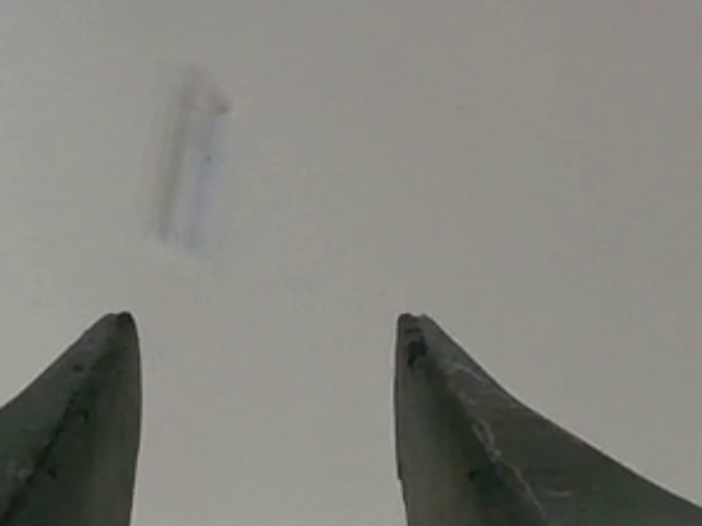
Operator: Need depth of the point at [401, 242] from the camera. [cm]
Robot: 30.8 cm
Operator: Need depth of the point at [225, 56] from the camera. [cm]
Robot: 28.1 cm
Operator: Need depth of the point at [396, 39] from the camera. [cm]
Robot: 30.4 cm
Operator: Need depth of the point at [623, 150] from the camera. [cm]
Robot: 34.1 cm
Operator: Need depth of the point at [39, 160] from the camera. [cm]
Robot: 26.2 cm
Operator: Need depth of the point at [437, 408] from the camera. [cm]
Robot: 10.9 cm
